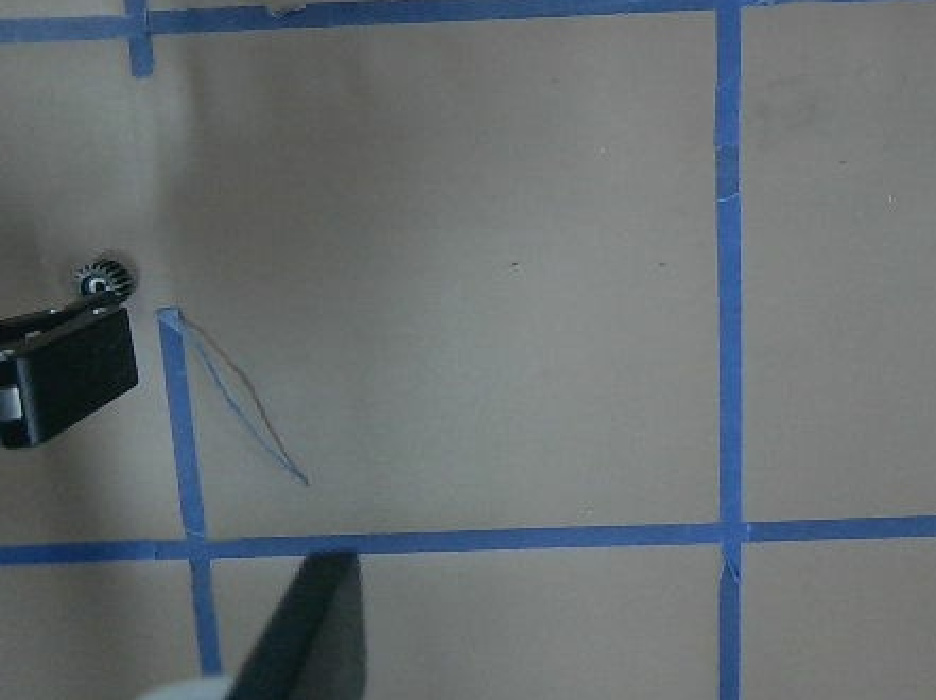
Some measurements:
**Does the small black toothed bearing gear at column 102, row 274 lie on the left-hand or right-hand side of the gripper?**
left

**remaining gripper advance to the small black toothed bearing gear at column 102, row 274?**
0.269 meters

